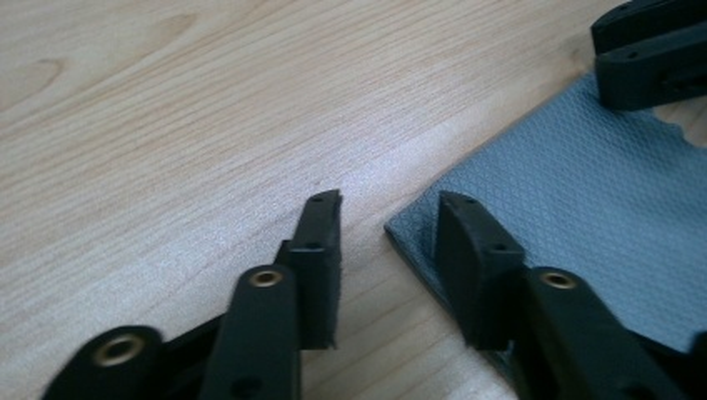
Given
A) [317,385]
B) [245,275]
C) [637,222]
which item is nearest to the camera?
[245,275]

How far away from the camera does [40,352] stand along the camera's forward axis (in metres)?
0.093

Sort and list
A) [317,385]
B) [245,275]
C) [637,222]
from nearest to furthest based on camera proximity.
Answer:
[245,275] < [317,385] < [637,222]

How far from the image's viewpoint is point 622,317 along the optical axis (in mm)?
94

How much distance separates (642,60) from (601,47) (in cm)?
2.4

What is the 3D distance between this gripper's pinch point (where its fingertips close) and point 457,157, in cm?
3.9

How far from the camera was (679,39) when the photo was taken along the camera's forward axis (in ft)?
0.385

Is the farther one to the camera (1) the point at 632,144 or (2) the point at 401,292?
(1) the point at 632,144

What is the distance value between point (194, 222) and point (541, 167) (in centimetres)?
11.9

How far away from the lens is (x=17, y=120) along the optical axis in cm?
11.9

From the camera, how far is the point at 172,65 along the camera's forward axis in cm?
13.4

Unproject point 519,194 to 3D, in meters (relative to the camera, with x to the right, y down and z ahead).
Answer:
(0.049, -0.002, 0.108)

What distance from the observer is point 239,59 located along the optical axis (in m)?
0.139

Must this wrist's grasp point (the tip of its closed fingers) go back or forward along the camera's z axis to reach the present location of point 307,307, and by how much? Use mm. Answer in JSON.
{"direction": "back", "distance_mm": 39}

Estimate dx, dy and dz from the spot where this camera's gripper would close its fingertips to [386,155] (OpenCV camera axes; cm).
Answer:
(0.2, -2.3, 1.4)

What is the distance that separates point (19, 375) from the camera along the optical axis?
9.0cm

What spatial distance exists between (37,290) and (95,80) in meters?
0.074

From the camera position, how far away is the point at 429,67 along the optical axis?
14.7 centimetres

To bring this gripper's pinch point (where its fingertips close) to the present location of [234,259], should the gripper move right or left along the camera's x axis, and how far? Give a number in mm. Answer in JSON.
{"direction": "left", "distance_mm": 45}

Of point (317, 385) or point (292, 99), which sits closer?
point (317, 385)

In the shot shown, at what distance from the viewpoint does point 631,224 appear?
123 mm

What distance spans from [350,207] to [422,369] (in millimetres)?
52

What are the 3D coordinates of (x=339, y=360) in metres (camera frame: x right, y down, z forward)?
(-0.004, 0.044, 0.099)

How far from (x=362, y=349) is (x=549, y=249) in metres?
0.059

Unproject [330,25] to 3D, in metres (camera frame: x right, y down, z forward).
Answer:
(-0.010, -0.073, 0.151)

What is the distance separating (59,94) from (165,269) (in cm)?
7.7

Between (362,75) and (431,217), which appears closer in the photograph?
(431,217)
